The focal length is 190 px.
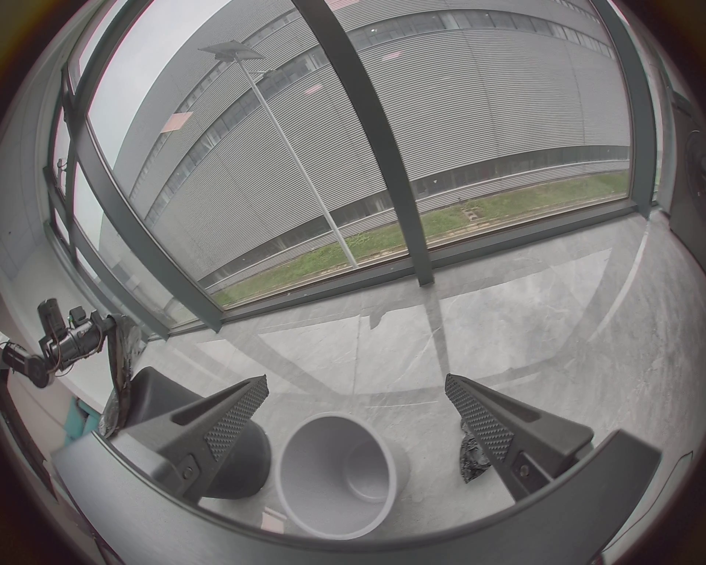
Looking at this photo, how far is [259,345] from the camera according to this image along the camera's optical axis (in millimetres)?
904

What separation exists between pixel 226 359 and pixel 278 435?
628 millimetres

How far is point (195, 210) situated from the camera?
729mm

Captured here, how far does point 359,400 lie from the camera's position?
20.67 inches

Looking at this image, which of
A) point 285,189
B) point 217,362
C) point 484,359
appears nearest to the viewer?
point 484,359

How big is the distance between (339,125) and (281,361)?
92.2 cm

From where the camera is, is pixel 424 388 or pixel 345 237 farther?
pixel 345 237

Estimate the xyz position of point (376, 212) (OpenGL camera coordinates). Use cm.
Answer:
(10.0, 27.1, -69.3)

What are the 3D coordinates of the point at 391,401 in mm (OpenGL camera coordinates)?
(116, -332, -483)

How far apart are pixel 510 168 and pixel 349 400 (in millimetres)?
964

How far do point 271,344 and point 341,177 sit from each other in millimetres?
800

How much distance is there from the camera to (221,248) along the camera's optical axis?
0.867 metres

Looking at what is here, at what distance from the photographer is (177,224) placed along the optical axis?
78.1 cm

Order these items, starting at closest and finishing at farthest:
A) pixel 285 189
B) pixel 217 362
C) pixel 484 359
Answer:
pixel 484 359, pixel 285 189, pixel 217 362

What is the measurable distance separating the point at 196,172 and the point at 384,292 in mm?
968

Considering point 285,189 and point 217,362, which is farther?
point 217,362

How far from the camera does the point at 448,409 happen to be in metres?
0.400

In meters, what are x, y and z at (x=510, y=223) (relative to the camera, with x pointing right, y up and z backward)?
(0.656, 0.244, -0.615)

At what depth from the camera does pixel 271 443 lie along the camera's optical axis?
1.686 feet

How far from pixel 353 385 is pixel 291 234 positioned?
0.638m

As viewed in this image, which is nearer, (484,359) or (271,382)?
(484,359)

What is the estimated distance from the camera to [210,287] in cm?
108.1

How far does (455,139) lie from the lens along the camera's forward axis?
47.4cm
